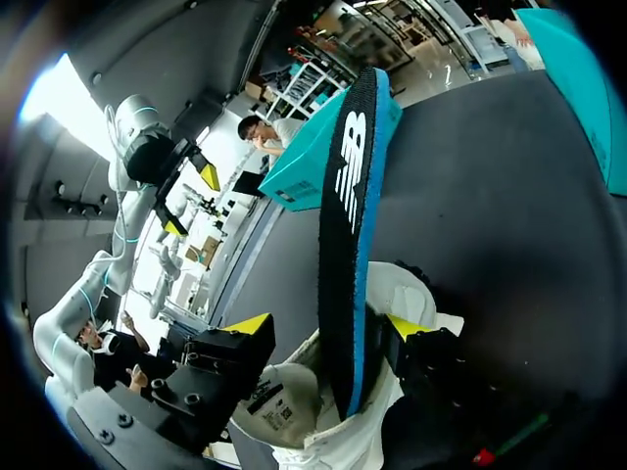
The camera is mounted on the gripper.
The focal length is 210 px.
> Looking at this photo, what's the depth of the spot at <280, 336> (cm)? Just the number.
36.3
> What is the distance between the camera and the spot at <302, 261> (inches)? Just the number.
17.5
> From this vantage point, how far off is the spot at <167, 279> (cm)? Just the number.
132.6
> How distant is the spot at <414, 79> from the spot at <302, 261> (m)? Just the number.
3.852
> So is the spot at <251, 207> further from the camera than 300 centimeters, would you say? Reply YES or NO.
NO
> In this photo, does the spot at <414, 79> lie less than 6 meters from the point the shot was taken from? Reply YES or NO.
YES
